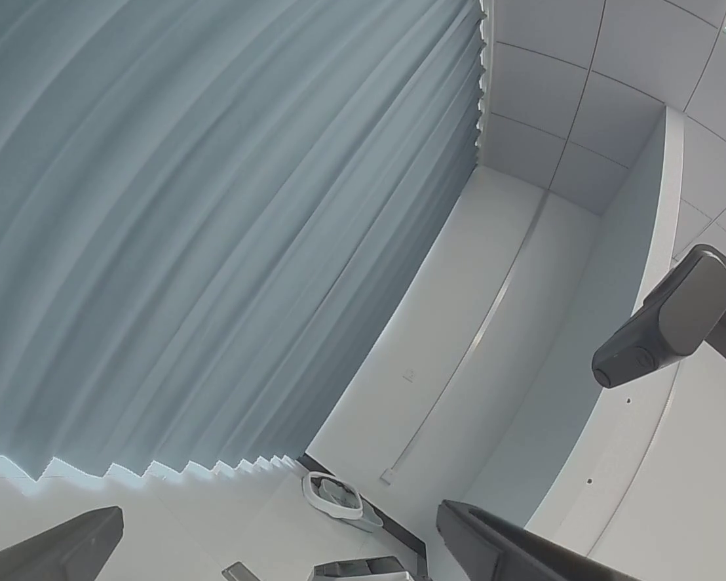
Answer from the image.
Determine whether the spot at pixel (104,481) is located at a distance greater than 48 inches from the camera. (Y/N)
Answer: N.
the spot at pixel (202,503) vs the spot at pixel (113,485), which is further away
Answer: The spot at pixel (202,503).
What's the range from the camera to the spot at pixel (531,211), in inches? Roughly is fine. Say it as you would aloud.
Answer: One hundred four inches.
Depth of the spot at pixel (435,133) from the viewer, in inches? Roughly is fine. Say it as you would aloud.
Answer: Seventy inches.
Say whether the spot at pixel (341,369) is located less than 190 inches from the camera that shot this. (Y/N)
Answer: Y.
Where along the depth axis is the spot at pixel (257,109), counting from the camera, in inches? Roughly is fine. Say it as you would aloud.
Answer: Thirty inches.
